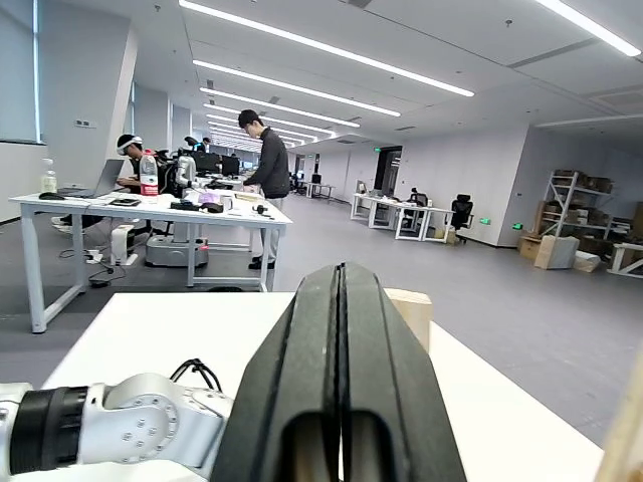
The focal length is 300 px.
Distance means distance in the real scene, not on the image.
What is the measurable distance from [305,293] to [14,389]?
0.310 m

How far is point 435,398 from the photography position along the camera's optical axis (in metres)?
0.059

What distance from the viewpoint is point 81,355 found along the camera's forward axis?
509mm

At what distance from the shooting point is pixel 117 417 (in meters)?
0.240

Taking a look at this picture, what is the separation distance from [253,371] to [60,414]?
0.906 feet

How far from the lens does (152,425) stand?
24.8cm

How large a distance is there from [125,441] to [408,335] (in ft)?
0.924

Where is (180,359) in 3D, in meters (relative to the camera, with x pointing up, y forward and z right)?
(-0.175, 0.516, -0.256)

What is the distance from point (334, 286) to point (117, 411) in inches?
10.39

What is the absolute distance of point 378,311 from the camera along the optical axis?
0.217 ft

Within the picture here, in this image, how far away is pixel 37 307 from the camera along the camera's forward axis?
4.913 feet

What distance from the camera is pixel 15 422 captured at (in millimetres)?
217

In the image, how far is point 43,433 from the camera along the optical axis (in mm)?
221

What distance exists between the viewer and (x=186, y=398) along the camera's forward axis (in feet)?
0.880

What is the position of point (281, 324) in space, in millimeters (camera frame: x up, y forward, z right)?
(-16, 70, -12)

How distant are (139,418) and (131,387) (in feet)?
0.086

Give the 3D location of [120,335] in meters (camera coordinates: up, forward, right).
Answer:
(-0.149, 0.573, -0.397)
